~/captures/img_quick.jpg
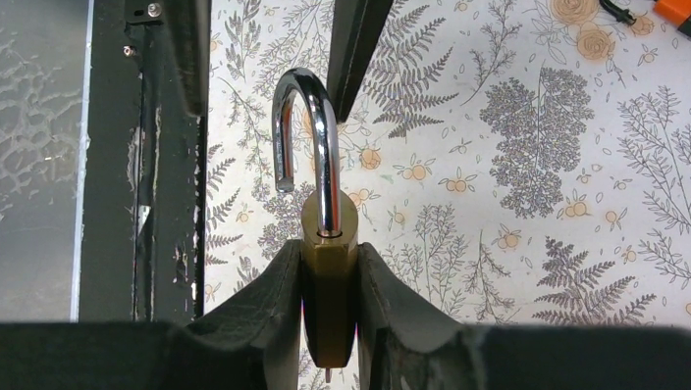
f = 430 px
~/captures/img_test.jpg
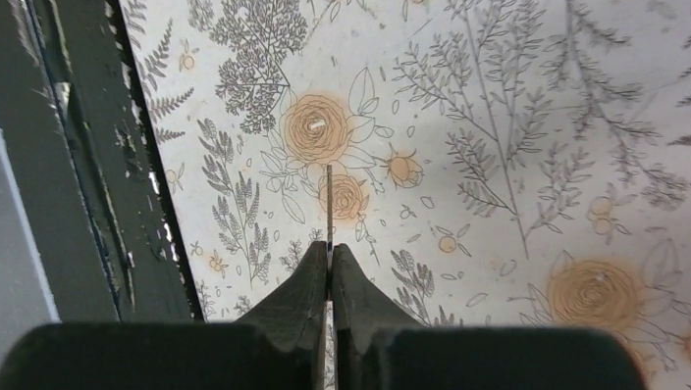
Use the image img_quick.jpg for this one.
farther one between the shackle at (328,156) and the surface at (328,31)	the surface at (328,31)
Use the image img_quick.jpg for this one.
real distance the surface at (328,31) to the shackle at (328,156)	324 mm
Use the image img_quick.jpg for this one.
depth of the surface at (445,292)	355 mm
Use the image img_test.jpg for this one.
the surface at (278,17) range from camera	239 mm
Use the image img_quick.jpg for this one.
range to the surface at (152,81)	416 mm
